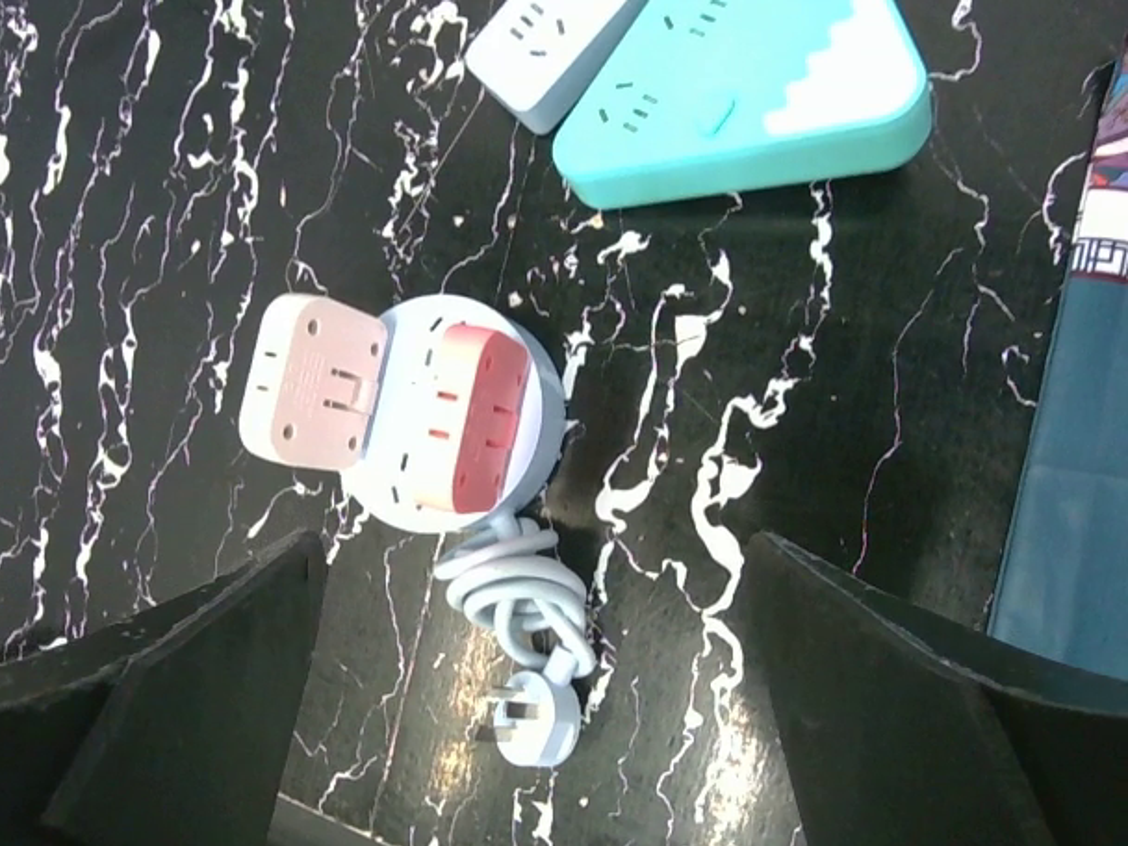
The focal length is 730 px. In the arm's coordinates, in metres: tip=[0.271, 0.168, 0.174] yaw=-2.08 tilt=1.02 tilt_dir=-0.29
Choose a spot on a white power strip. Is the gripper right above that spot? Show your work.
White power strip: at (540, 51)
Going straight down, the gripper lands at: (668, 540)
Error right in the picture ≈ -0.041 m
Error up in the picture ≈ 0.201 m
Picture right, in the arm's axes = (cos(yaw), sin(yaw)) = (cos(-2.08), sin(-2.08)) = (-0.487, -0.873)
Picture up, in the arm's axes = (-sin(yaw), cos(yaw)) = (0.873, -0.487)
Move = error right · picture right + error up · picture up = -0.041 · (-0.487, -0.873) + 0.201 · (0.873, -0.487) = (0.195, -0.062) m
New position = tip + move = (0.271, 0.168) + (0.195, -0.062) = (0.466, 0.106) m
Distance to move = √(0.195² + (-0.062)²) = 0.205 m
Lined up (within 0.02 m)? 0.205 ≥ 0.02, so no
